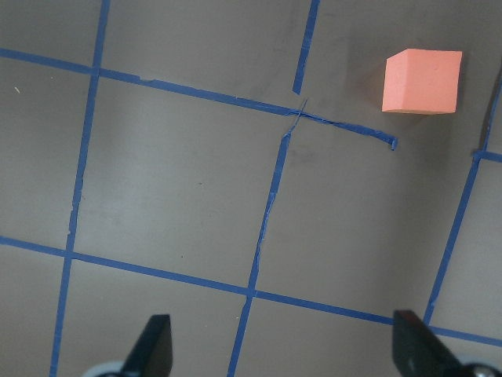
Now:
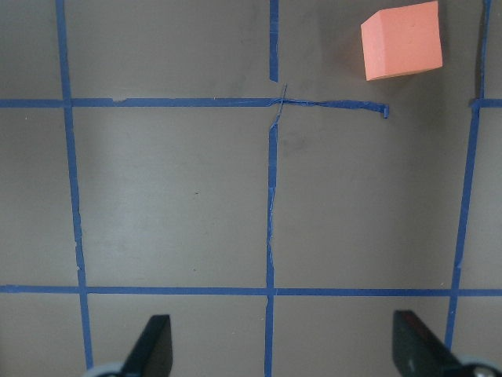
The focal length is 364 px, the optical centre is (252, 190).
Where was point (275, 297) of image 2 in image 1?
[254, 299]
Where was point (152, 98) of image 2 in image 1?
[178, 84]
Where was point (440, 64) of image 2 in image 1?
[453, 110]
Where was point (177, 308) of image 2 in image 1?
[157, 291]
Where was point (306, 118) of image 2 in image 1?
[318, 134]
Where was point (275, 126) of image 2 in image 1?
[288, 135]
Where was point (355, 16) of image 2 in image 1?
[383, 50]
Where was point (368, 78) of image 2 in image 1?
[383, 109]
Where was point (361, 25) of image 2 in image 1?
[388, 59]
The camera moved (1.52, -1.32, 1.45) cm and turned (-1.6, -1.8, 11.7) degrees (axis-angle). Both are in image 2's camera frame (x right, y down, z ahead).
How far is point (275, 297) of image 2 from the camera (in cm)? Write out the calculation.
In image 1: (254, 299)
Lens distortion: small
Without the rotation = (254, 299) rotated by (1.6, 1.8, -11.7) degrees = (286, 284)
Shift in y = 284 - 297 = -13 px
Pixels from centre = 284 - 190 = 94 px
Depth = (focal length × move down - pixels from centre × move ahead) / shift = (364 × (-1.32) - 94 × 1.45) / (-13) = (-480.48 - 136.3) / (-13) = -616.78 / (-13) = 47.4 cm
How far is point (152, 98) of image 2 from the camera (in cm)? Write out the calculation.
In image 1: (178, 84)
Lens distortion: small
Without the rotation = (178, 84) rotated by (1.6, 1.8, -11.7) degrees = (168, 90)
Shift in x = 168 - 152 = 16 px
Pixels from centre = 168 - 252 = -84 px
Depth = (focal length × move right - pixels from centre × move ahead) / shift = (364 × 1.52 - (-84) × 1.45) / 16 = (553.28 - (-121.8)) / 16 = 675.08 / 16 = 42.2 cm
